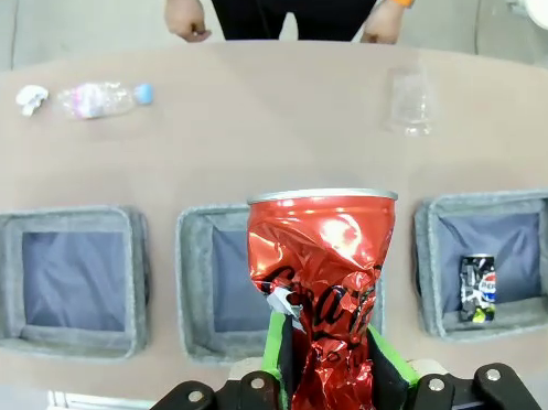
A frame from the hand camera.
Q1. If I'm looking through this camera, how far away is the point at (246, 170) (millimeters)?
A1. Roughly 629 millimeters

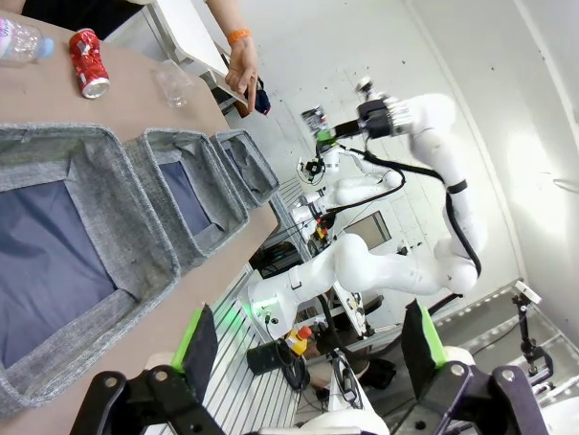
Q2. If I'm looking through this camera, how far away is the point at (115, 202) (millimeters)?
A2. Roughly 417 millimeters

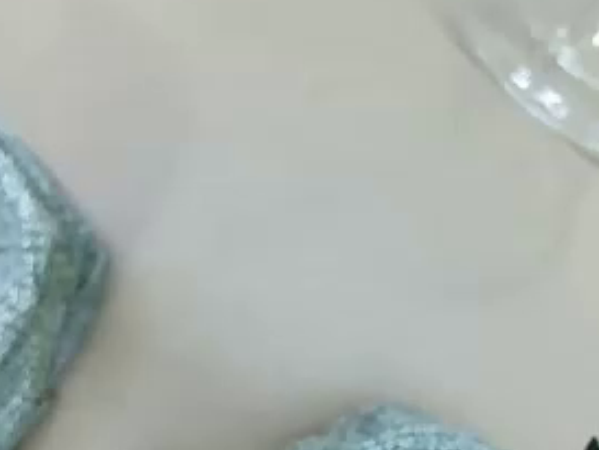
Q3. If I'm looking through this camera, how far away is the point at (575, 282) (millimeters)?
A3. Roughly 263 millimeters

